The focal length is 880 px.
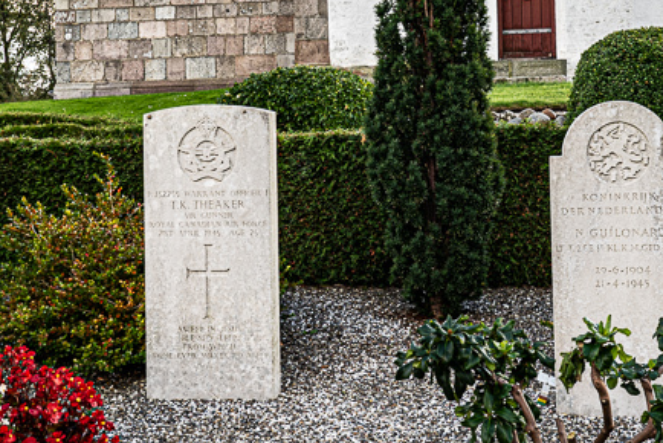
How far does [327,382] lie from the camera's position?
5.35 m

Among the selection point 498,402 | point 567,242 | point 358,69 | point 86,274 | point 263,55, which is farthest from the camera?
point 263,55

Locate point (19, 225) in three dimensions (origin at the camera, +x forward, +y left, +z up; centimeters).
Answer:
(638, 214, 0)

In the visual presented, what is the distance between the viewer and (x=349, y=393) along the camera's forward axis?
16.9 feet

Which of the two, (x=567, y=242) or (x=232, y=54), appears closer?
(x=567, y=242)

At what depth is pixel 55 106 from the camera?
1458 centimetres

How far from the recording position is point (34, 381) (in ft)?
12.0

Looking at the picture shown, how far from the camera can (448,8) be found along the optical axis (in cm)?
608

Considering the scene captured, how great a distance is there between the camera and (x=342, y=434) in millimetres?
4516

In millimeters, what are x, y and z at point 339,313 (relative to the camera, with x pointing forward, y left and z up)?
(6698, -79, -673)

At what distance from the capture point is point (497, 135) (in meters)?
7.04

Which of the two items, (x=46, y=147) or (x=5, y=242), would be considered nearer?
(x=5, y=242)

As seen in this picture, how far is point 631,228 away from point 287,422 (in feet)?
6.81

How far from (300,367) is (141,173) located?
282 centimetres

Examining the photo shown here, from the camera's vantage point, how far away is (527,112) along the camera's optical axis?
33.1ft

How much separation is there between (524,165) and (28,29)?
20737 mm

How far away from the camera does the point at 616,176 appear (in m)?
4.58

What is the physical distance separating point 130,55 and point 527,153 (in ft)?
35.9

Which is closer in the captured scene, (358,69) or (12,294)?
(12,294)

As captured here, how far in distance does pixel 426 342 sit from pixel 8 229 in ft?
15.8

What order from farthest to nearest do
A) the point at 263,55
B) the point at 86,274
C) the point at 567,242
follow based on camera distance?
the point at 263,55 > the point at 86,274 > the point at 567,242

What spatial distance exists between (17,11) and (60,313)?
69.2ft

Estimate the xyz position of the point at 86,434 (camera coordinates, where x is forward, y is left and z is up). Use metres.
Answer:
(3.61, 0.92, -0.80)
